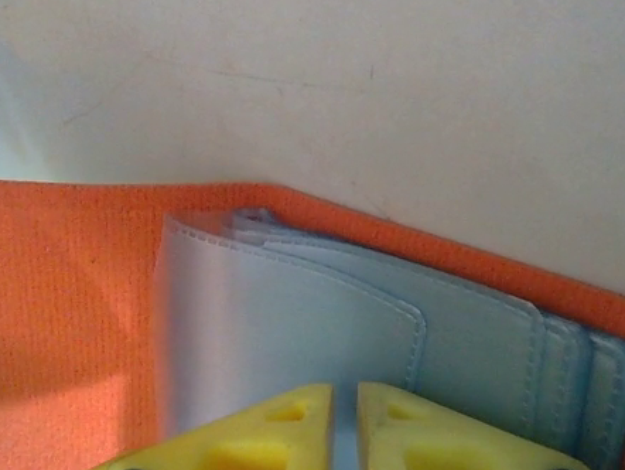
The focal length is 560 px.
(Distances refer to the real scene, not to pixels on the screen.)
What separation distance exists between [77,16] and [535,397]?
138 millimetres

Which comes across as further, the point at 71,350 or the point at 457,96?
the point at 71,350

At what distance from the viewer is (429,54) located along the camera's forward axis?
0.252 ft

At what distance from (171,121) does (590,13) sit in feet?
0.29

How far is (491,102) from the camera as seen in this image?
0.07 m

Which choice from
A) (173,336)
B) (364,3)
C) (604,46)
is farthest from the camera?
(173,336)

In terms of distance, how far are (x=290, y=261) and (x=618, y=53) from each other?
0.189ft

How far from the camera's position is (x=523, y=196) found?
0.07 m

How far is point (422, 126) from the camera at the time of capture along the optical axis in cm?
8.1

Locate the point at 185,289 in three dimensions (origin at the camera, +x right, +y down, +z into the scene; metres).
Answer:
(-0.025, 0.011, 0.111)

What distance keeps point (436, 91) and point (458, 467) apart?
51 millimetres

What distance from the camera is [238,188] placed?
0.351ft

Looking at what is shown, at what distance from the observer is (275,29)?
0.10 m

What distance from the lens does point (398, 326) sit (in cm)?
8.7

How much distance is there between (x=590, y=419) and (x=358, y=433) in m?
0.03

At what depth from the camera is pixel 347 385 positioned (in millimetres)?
95

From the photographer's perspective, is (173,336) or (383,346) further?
(173,336)

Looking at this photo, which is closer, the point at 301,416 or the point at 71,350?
the point at 301,416

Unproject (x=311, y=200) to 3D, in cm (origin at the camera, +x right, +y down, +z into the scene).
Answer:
(0.0, -0.6, 9.8)

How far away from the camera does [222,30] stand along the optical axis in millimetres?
106

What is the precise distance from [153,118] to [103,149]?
28 millimetres

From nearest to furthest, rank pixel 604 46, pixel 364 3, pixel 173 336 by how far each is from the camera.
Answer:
pixel 604 46 < pixel 364 3 < pixel 173 336

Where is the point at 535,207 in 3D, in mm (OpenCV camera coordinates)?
(29, -4, 72)
